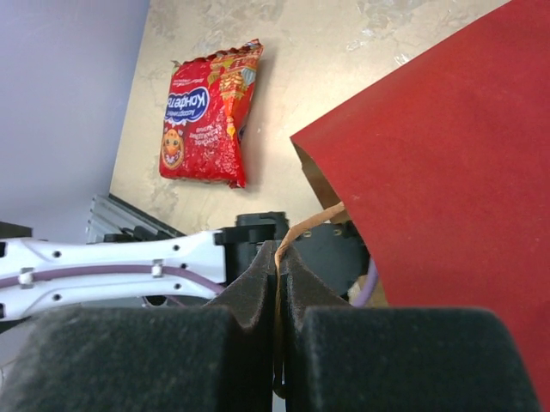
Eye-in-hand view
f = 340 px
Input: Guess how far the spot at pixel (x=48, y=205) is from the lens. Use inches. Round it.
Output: roughly 29 inches
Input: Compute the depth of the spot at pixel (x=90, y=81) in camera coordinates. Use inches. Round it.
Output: roughly 29 inches
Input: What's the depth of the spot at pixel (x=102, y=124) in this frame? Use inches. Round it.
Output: roughly 31 inches
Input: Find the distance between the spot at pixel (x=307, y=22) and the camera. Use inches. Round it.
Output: roughly 20 inches
